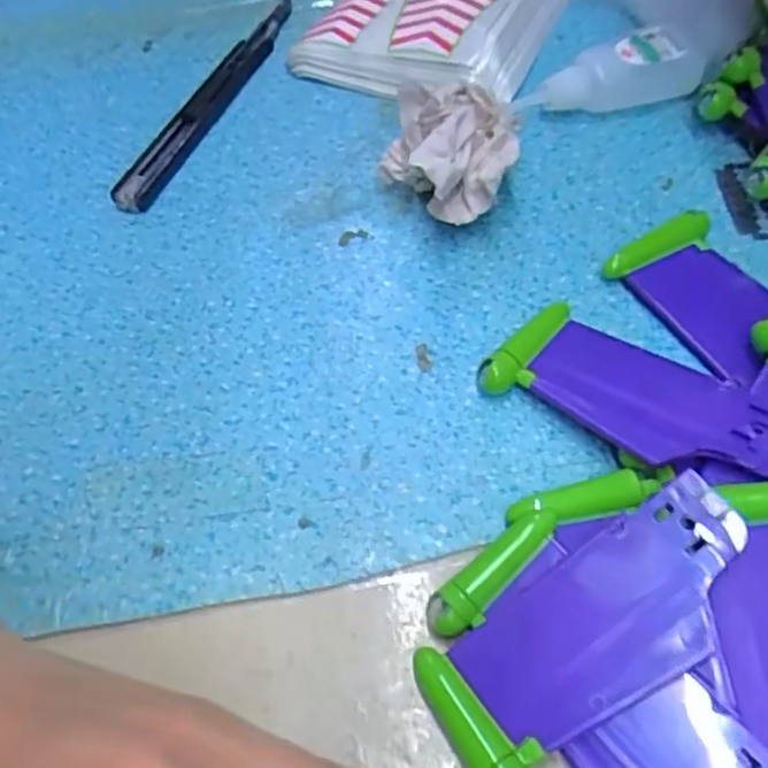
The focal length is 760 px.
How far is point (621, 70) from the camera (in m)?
0.31
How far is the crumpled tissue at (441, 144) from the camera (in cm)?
28.3
